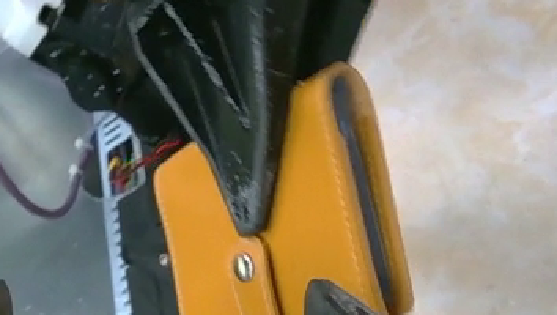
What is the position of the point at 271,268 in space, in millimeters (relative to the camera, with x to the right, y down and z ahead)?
(-3, 35, 217)

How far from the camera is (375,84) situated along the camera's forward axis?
1.557 feet

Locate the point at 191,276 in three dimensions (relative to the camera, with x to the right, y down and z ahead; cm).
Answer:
(-3.3, 4.5, 25.4)

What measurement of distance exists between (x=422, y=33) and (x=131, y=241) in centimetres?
25.5

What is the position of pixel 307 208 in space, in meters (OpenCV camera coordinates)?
(0.008, 0.015, 0.202)

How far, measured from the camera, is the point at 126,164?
558 mm

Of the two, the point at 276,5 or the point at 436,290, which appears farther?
the point at 436,290

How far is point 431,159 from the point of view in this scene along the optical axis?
424 millimetres

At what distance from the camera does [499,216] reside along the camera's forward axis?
0.388 meters

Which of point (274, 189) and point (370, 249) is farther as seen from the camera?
point (274, 189)

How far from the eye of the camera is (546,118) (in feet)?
1.319

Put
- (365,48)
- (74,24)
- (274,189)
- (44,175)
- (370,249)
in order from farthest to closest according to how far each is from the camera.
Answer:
(44,175)
(365,48)
(74,24)
(274,189)
(370,249)

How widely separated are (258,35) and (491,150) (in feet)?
0.819

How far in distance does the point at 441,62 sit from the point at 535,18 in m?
0.058

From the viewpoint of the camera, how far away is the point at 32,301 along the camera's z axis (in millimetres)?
533

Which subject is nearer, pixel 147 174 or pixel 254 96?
pixel 254 96

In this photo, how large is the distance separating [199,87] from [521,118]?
24.2cm

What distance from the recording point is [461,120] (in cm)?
42.8

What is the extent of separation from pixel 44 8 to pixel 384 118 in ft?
0.750

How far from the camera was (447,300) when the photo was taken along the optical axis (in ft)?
1.242

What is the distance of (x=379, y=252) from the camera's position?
0.191 m

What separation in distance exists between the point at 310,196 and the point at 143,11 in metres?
0.083

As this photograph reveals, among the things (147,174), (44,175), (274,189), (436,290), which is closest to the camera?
(274,189)
